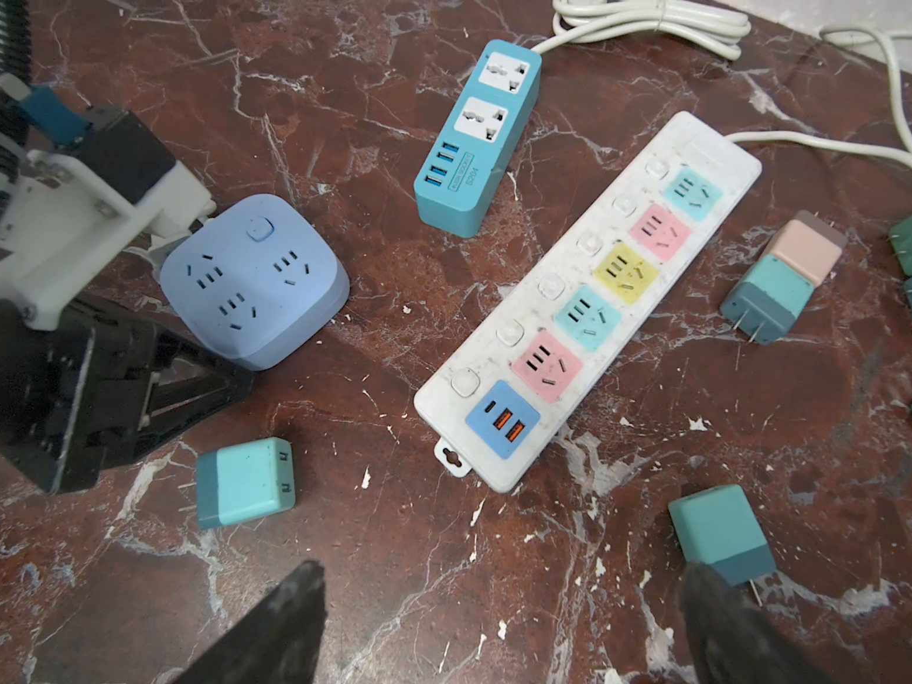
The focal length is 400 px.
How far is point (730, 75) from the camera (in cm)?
37.2
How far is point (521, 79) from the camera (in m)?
0.322
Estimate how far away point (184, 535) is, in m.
0.245
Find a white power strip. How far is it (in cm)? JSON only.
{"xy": [502, 393], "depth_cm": 24.5}
